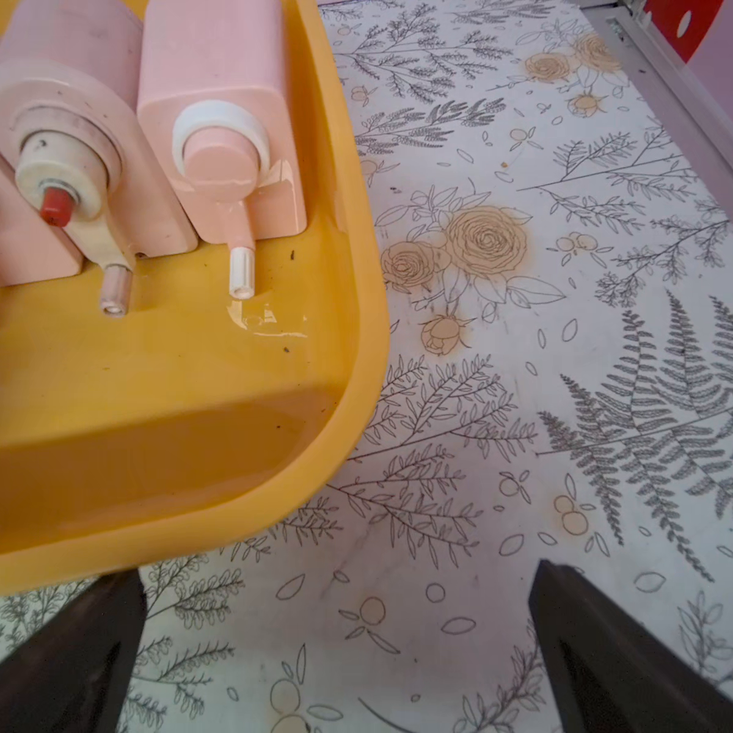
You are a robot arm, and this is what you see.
Query: left/right distance from the fingertips to the yellow tray at (160,429)
Answer in cm.
Result: I'd say 7.5 centimeters left.
Query: Along the approach direction, how far is the yellow tray at (160,429) past the fingertips (cm)?
Result: 8.0 centimeters in the pointing direction.
